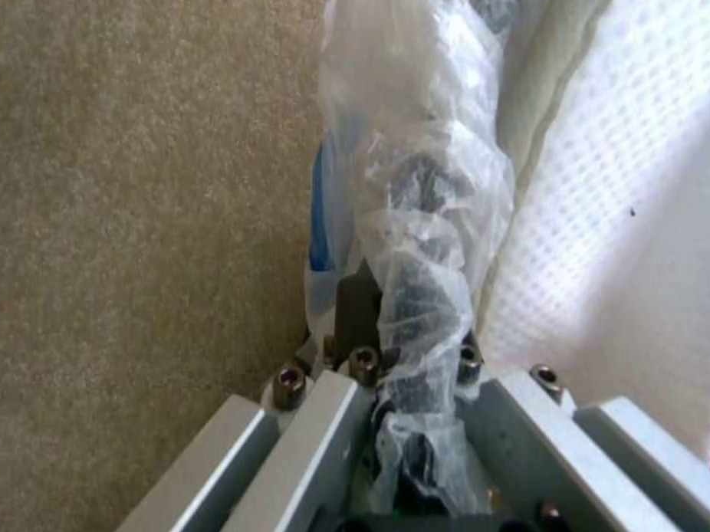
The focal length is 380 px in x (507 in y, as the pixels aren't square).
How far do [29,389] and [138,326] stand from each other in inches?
3.29

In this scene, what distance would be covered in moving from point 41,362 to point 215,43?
26.0cm

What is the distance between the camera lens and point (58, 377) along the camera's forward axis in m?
0.29

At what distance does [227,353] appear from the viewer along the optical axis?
0.33 metres

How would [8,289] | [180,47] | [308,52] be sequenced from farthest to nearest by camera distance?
[308,52] > [180,47] > [8,289]

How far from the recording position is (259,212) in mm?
356

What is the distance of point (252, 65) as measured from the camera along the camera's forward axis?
1.224 ft

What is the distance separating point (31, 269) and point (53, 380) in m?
0.07

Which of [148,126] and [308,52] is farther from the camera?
[308,52]

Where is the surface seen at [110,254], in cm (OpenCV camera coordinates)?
(-21.0, -0.7, 31.7)

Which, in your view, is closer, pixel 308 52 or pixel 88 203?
pixel 88 203

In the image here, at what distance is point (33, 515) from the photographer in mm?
279

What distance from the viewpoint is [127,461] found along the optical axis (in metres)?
0.30

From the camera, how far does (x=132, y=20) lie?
0.35 m

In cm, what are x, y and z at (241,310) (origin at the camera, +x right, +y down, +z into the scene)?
(-10.3, 3.0, 34.0)

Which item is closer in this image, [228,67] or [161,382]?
[161,382]

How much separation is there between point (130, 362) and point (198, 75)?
0.21 metres

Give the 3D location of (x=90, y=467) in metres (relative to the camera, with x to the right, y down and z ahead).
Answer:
(-0.211, 0.121, 0.293)

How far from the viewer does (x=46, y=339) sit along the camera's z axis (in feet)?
0.97

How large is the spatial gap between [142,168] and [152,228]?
4.2 centimetres

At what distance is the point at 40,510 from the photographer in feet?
0.92

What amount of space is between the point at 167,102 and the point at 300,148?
12.6 centimetres

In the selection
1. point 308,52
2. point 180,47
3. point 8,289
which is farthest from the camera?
point 308,52
